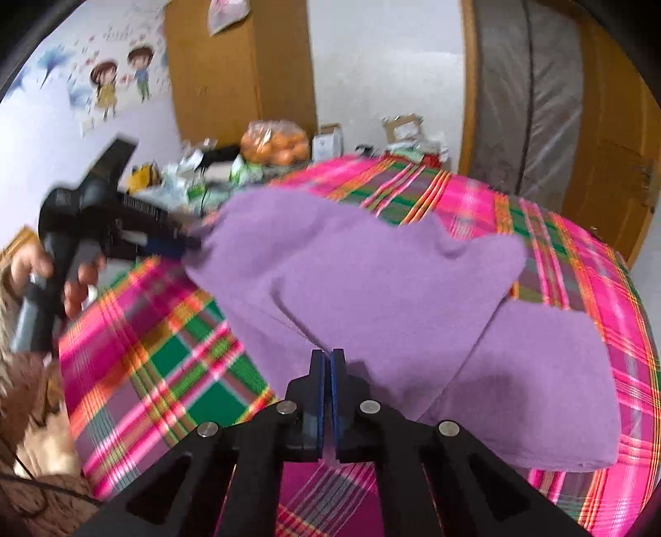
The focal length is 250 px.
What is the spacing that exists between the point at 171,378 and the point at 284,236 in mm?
177

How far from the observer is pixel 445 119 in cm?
108.6

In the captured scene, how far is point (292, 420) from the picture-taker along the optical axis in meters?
0.073

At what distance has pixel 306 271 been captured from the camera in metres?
0.221

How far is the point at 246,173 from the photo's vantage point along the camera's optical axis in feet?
2.815

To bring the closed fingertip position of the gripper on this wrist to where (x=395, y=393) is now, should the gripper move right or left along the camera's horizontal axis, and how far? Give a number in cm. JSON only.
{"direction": "right", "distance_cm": 3.6}

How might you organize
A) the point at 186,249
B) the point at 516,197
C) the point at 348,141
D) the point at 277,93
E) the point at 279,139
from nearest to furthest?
1. the point at 186,249
2. the point at 516,197
3. the point at 279,139
4. the point at 277,93
5. the point at 348,141

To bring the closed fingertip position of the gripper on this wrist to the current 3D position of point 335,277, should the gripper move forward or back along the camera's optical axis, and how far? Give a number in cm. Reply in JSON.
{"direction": "forward", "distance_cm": 8.0}

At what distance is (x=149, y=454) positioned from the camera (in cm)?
12.4

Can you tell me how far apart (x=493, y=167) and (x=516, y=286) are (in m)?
1.632

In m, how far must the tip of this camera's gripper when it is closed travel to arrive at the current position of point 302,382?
0.037

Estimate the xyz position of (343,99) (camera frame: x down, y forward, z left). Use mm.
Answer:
(-1205, 1285, -94)

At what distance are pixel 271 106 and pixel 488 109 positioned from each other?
1321 mm

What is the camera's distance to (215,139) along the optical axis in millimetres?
1224

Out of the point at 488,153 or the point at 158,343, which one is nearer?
the point at 158,343

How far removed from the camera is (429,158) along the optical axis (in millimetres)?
1107

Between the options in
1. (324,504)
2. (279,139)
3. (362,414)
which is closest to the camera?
(362,414)

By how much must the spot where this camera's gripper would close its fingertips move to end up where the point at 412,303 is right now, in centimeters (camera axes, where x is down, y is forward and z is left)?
(-2.6, 4.6, -5.9)

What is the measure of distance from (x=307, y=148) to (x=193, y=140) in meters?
0.933

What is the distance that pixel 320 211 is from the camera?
11.16 inches

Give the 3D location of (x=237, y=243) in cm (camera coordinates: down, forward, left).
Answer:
(-4.7, 25.0, 9.4)

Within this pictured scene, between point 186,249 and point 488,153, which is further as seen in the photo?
point 488,153

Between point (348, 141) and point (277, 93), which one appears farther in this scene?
point (348, 141)

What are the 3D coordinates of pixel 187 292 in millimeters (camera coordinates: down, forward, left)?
(4, 251, 156)

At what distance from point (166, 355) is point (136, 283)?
15.3cm

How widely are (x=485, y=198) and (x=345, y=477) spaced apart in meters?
0.480

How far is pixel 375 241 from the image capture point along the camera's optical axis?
0.793 feet
